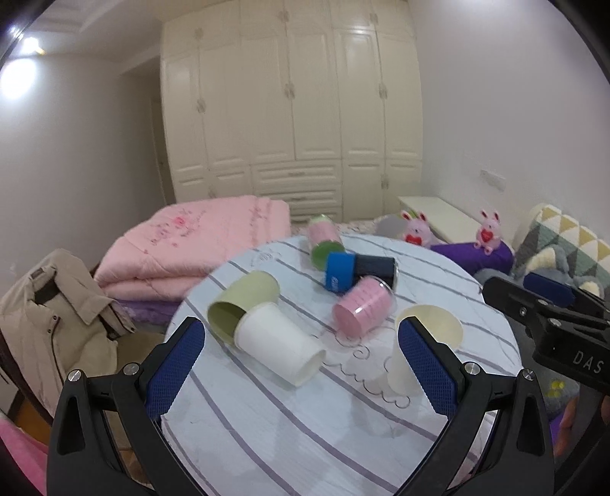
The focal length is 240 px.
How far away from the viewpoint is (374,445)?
0.515 feet

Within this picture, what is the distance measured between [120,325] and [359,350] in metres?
0.809

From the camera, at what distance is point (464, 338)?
25.2 centimetres

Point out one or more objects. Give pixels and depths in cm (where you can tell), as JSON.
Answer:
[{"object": "white paper cup", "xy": [276, 345], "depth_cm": 22.6}, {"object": "pink cup", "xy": [362, 308], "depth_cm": 27.5}, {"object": "pink quilt", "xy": [198, 248], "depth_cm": 91.0}, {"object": "green cup", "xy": [242, 299], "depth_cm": 27.2}, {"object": "beige jacket", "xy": [49, 321]}]

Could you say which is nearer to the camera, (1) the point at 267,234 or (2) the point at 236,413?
(2) the point at 236,413

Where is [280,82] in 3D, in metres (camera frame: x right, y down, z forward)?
(-0.160, -1.383, 1.568)

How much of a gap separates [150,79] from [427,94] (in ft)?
11.936

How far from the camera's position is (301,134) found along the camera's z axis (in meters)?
1.798

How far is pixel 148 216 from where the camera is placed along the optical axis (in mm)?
2826

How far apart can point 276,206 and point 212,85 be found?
50.33 inches

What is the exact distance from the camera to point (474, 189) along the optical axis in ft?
3.926

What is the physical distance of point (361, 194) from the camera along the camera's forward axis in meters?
2.035

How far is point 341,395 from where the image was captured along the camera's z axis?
217 mm

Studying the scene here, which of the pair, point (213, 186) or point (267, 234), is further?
point (213, 186)

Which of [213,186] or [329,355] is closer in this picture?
[329,355]

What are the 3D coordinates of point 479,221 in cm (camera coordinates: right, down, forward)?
(115.9, -18.4, 118.2)

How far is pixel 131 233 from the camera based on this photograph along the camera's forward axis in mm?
987

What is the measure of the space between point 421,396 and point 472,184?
5.081 feet
